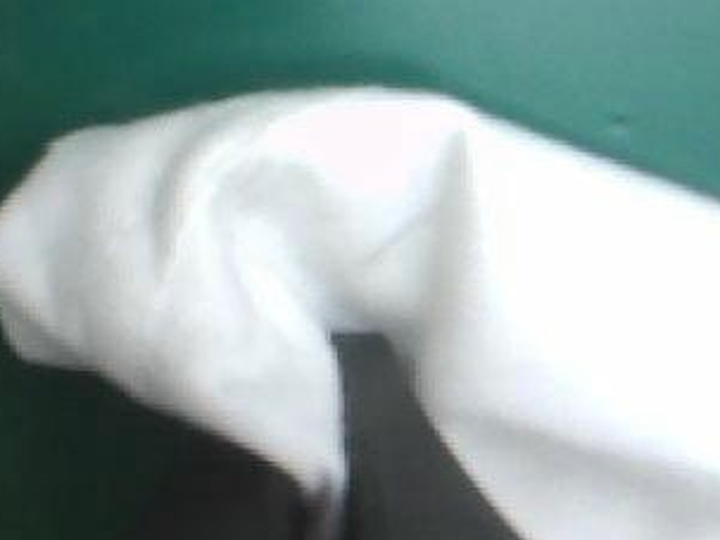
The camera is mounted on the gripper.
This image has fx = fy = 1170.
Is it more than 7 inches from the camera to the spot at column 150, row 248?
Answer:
no
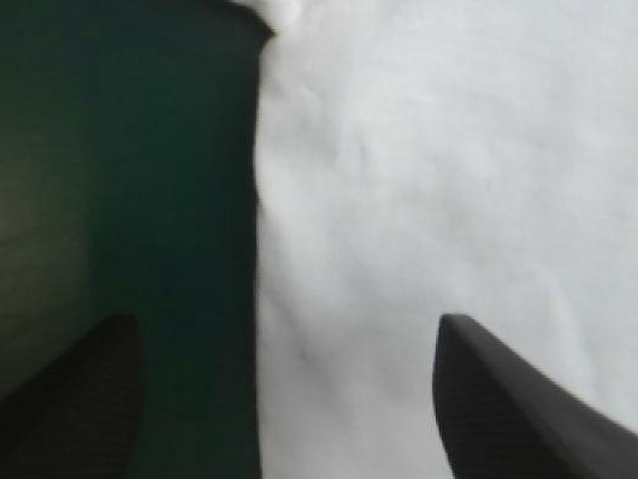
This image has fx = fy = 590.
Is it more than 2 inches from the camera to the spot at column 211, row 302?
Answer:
yes
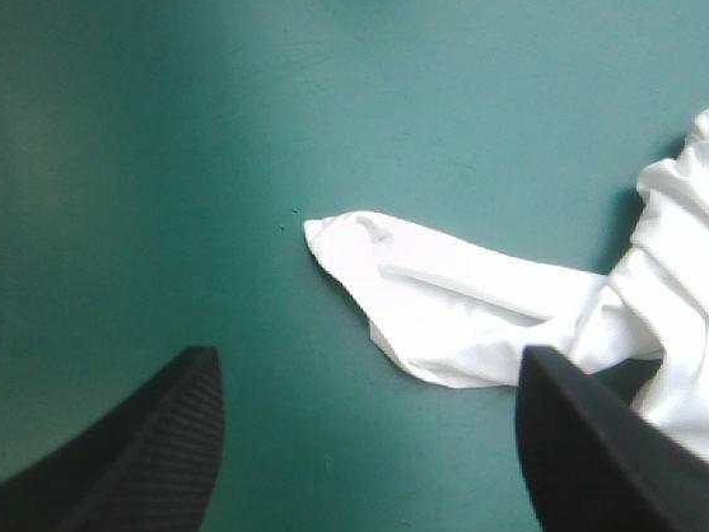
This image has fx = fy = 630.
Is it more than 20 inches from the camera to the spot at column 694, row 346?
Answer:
no
